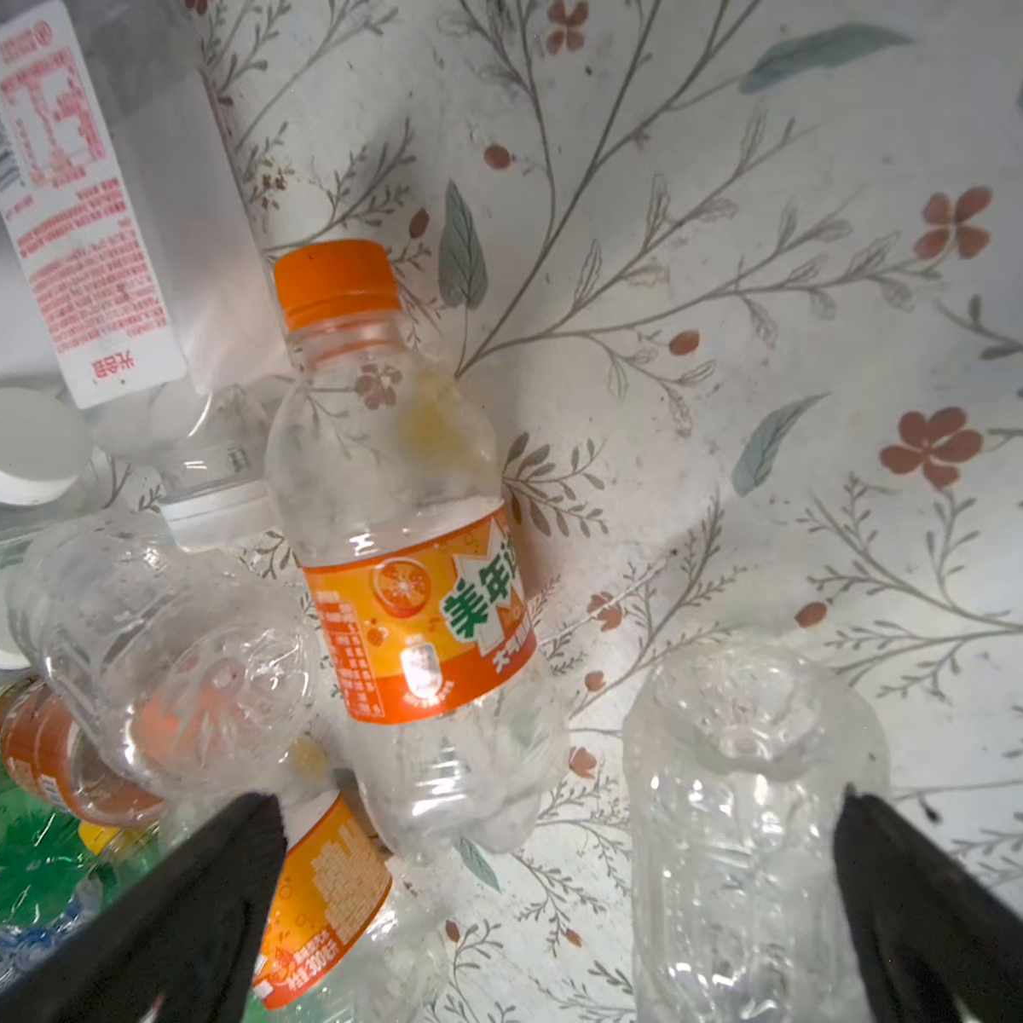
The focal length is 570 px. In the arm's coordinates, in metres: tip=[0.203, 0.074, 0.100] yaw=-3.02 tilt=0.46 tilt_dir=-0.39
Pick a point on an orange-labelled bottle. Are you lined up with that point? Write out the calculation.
Orange-labelled bottle: pixel (408, 531)
Spot straight below the gripper: (670, 605)
Error right in the image ≈ -0.048 m
Error up in the image ≈ 0.033 m
Image right, in the arm's axes = (cos(yaw), sin(yaw)) = (cos(-3.02), sin(-3.02)) = (-0.993, -0.121)
Image up, in the arm's axes = (-sin(yaw), cos(yaw)) = (0.121, -0.993)
Move = error right × image right + error up × image up = -0.048 × (-0.993, -0.121) + 0.033 × (0.121, -0.993) = (0.052, -0.027) m
Goal = tip + move = (0.203, 0.074) + (0.052, -0.027) = (0.255, 0.047) m
Distance to move = √(0.052² + (-0.027)²) = 0.059 m
Lined up (within 0.02 m)? 0.059 ≥ 0.02, so no
